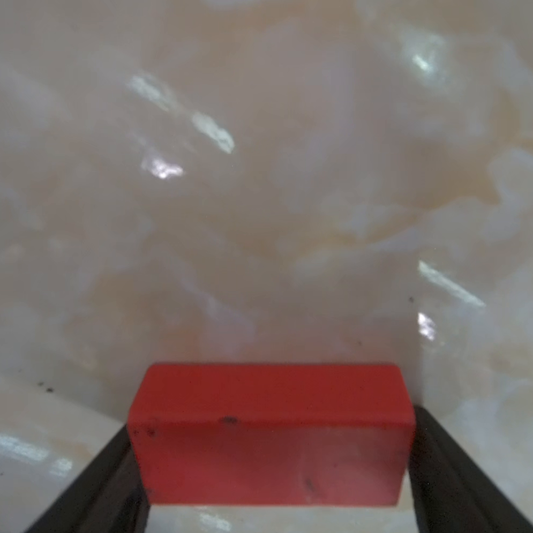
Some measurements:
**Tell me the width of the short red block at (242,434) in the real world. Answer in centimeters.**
3.2 cm

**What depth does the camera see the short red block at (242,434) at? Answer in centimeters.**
7.8 cm

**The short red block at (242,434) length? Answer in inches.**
2.4 in

